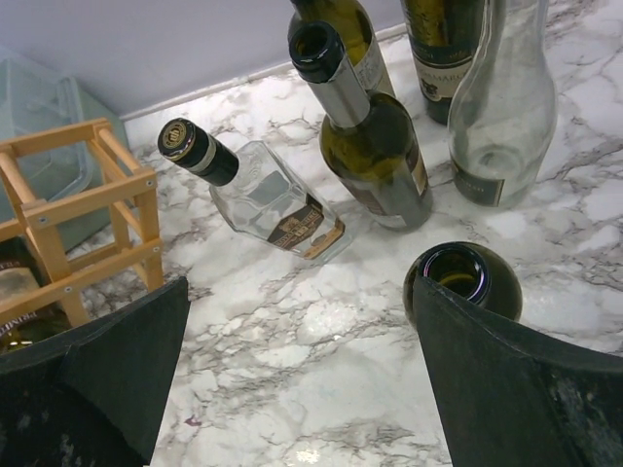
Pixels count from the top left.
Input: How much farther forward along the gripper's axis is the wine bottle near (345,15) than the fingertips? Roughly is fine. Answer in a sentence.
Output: To be level with the wine bottle near (345,15), the gripper must still advance 10 inches.
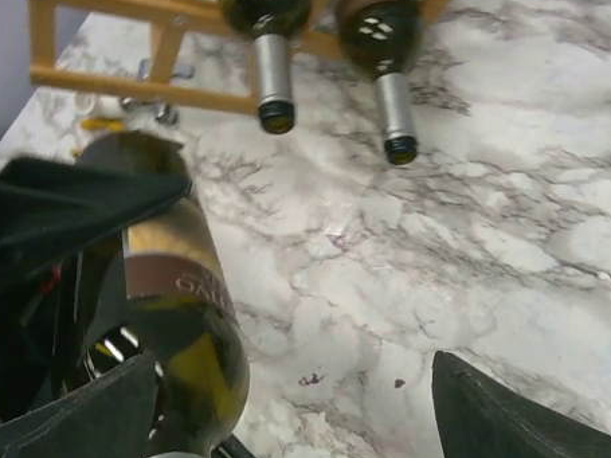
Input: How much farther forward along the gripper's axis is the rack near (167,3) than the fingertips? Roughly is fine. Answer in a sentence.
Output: To be level with the rack near (167,3), the gripper must still advance 15 inches.
